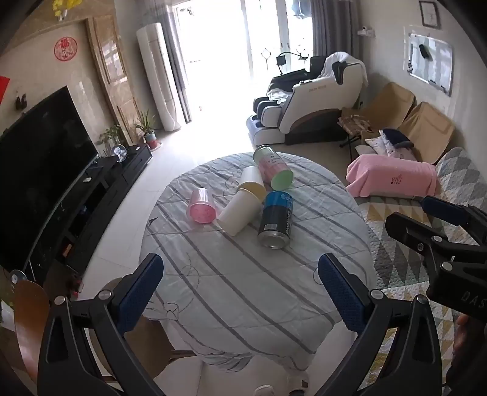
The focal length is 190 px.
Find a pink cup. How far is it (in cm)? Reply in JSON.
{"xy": [201, 209], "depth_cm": 42.1}
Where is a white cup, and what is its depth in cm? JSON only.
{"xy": [240, 210], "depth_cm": 39.3}
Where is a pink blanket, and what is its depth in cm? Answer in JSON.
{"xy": [371, 175], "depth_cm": 75.0}
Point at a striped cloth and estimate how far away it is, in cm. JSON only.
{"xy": [237, 298], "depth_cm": 31.2}
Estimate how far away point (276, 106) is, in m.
1.706
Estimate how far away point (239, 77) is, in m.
2.619
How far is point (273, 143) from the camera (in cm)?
195.6
